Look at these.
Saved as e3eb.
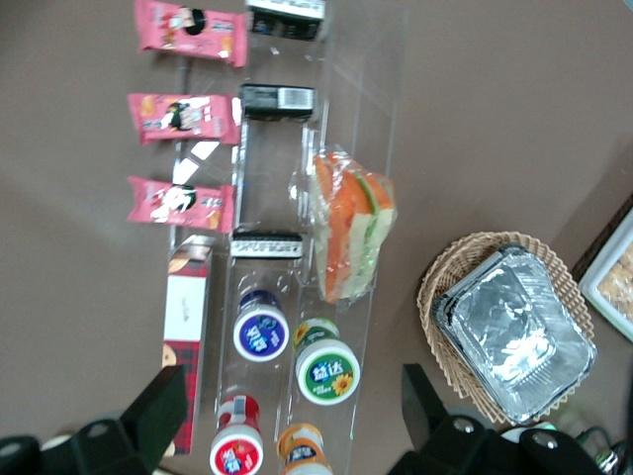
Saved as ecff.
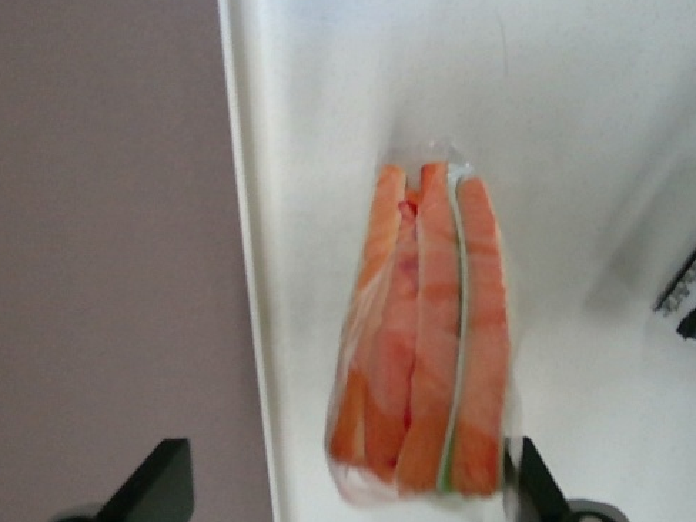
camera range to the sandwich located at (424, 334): 147 mm
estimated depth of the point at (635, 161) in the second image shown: 196 mm
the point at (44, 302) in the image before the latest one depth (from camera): 502 mm
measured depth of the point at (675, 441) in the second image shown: 246 mm
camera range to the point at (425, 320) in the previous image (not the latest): 530 mm
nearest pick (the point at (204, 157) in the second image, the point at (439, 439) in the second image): the point at (439, 439) in the second image
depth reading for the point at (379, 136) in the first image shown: 538 mm
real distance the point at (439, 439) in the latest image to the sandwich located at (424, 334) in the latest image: 28 mm
